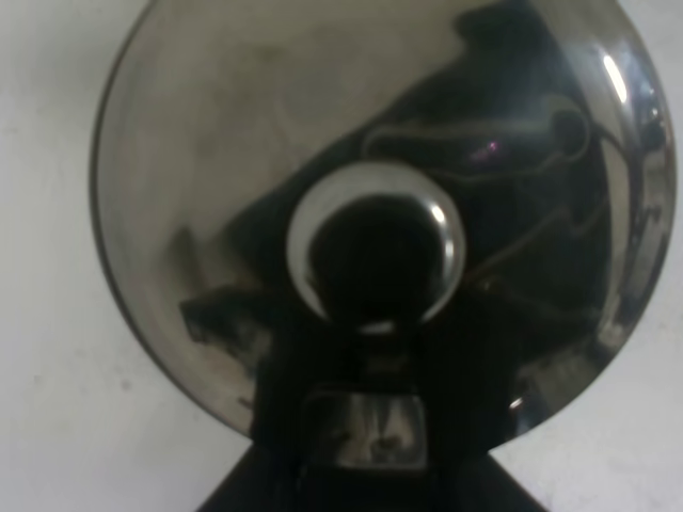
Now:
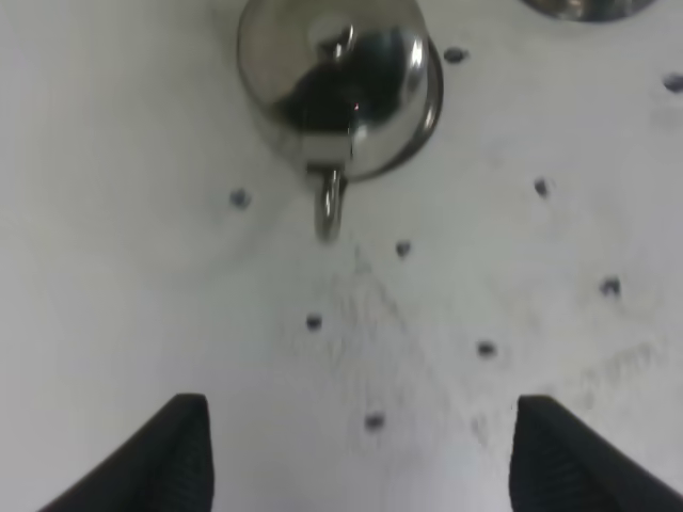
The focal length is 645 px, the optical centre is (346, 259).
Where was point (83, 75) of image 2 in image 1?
out of view
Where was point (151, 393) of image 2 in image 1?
out of view
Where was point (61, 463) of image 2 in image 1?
out of view
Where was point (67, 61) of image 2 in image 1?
out of view
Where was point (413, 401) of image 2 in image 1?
out of view
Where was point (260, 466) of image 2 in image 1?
out of view
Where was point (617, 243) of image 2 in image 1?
out of view
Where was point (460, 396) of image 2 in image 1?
out of view
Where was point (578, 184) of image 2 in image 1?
out of view
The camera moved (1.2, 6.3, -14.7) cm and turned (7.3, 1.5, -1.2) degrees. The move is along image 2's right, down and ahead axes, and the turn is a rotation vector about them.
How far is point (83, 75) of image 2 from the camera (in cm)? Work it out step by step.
Match in image 1: out of view, so can't triangulate
Depth ≈ 35.6 cm
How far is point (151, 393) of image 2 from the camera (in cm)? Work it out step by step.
Match in image 1: out of view, so can't triangulate
Depth ≈ 35.0 cm
